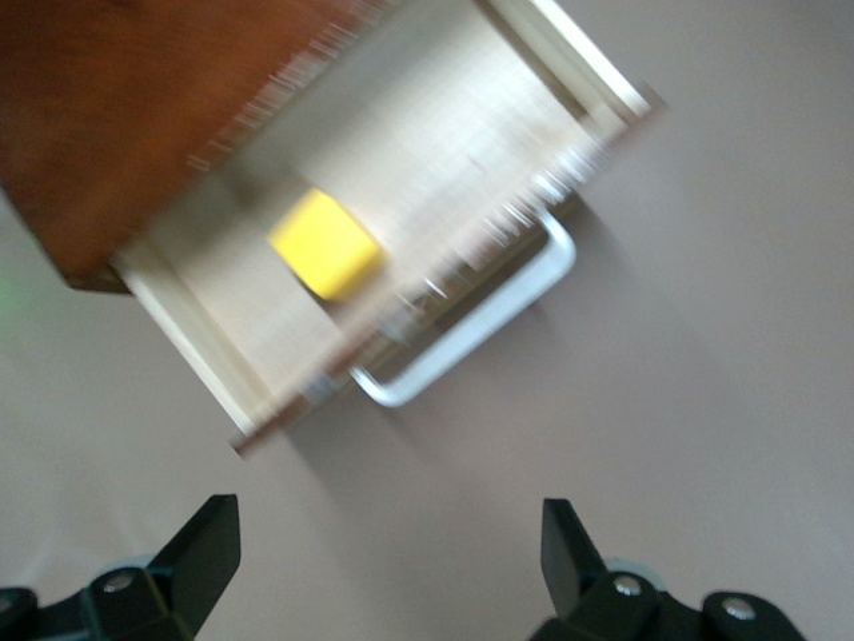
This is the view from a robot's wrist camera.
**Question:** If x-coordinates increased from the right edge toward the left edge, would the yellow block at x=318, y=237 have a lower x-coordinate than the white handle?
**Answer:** no

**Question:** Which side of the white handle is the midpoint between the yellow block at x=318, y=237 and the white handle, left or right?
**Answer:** left

